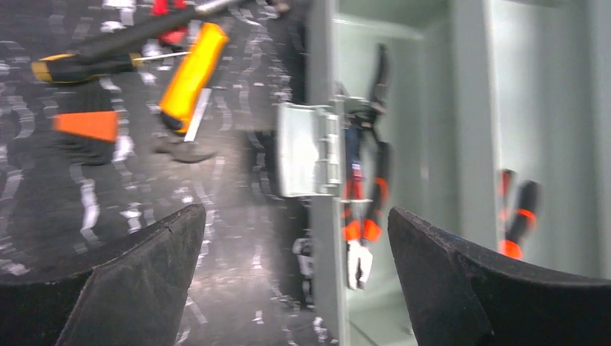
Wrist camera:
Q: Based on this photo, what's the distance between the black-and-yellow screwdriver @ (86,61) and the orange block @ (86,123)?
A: 0.059 m.
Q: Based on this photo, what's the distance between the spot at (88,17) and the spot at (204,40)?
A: 0.115 m.
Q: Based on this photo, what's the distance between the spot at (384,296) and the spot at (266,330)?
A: 0.167 m.
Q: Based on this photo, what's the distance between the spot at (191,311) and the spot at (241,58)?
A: 0.299 m.
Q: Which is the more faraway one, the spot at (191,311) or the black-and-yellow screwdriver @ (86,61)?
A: The spot at (191,311).
